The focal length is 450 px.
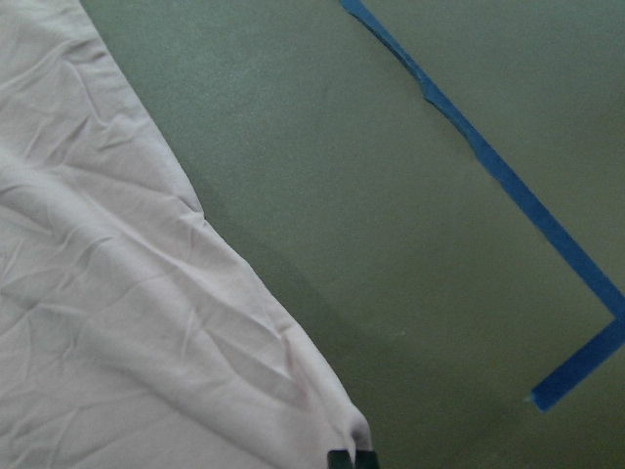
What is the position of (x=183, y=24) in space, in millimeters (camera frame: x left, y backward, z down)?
(71, -244, -113)

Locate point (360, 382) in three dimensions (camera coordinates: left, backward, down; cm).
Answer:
(-2.0, -19.4, 6.4)

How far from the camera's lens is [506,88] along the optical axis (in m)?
0.233

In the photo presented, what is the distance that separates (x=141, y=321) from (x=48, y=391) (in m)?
0.049

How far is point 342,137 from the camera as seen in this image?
0.226 m

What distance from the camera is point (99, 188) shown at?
21.9 cm

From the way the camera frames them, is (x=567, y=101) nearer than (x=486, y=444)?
No

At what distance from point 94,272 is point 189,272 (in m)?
0.045

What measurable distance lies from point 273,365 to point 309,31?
0.569ft

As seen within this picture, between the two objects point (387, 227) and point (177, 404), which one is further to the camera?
point (387, 227)

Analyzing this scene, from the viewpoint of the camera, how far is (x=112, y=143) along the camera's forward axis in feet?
0.738

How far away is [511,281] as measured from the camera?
0.206 meters

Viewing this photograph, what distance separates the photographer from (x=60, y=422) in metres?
0.190

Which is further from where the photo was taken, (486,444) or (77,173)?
(77,173)

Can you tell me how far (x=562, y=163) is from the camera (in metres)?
0.221

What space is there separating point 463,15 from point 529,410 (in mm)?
202

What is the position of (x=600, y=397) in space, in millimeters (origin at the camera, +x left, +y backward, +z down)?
(-122, -192, 70)

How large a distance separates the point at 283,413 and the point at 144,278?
0.278ft

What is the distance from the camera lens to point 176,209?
8.45 inches

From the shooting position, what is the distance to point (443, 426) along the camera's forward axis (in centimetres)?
18.9
